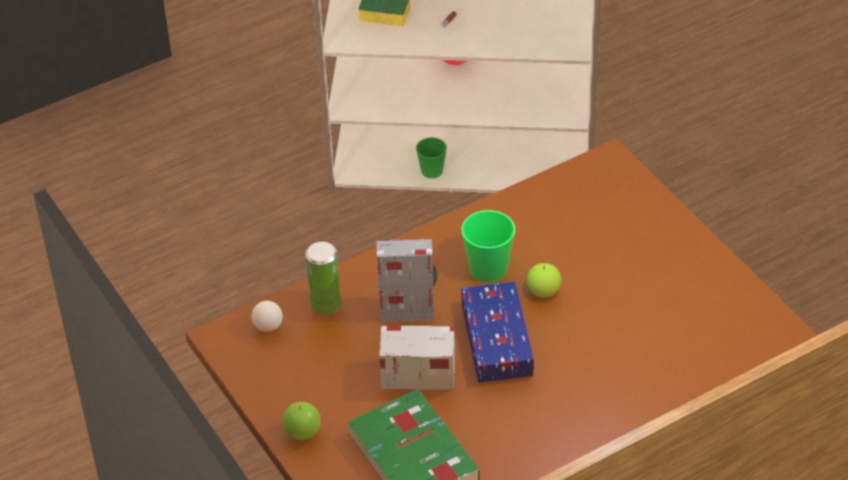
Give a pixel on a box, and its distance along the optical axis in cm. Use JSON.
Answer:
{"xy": [497, 332], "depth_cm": 339.0}

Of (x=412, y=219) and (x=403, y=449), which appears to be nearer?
(x=403, y=449)

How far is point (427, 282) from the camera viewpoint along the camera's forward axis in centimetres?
340.2

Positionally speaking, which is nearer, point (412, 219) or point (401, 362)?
point (401, 362)

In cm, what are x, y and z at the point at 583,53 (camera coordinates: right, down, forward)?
(36.1, -42.2, 459.3)

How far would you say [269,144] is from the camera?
5035mm

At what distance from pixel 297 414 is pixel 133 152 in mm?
1908

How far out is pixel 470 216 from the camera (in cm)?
350.6

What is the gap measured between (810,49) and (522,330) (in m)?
2.120

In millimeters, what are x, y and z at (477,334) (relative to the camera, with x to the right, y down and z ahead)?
(89, 158, 3388)

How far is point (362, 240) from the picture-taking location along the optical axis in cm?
479.1

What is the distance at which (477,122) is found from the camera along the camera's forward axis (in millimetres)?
4748

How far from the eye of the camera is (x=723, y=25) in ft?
17.421

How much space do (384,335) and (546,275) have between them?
317mm

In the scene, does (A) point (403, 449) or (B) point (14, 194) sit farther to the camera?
(B) point (14, 194)

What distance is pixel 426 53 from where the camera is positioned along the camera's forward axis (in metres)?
4.608

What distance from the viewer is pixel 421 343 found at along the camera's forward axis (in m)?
3.324

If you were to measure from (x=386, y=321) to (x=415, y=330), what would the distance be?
135 millimetres

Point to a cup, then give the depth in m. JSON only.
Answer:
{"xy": [488, 244], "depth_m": 3.556}
